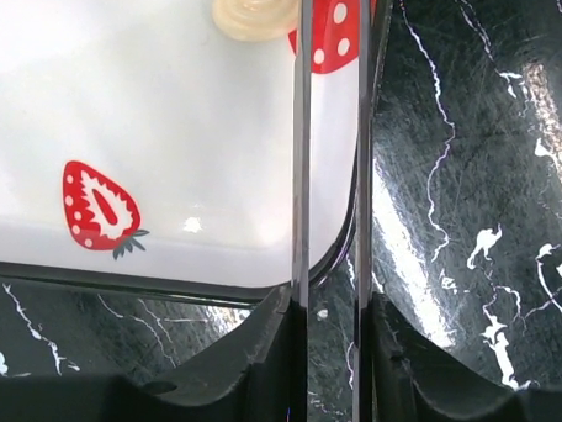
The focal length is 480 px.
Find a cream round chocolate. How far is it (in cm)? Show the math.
Location: (258, 0)
Edges: (212, 1), (297, 1)
Apparent size = 297 − 212 = 85 px
Actual size ≈ 3.3 cm
Depth = focal length × actual size ÷ apparent size = 480 × 3.3 ÷ 85 = 18.6 cm
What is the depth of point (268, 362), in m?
0.09
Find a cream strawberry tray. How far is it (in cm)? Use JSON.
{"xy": [130, 104], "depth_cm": 19.3}
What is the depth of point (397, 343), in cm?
9.8
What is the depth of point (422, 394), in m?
0.07
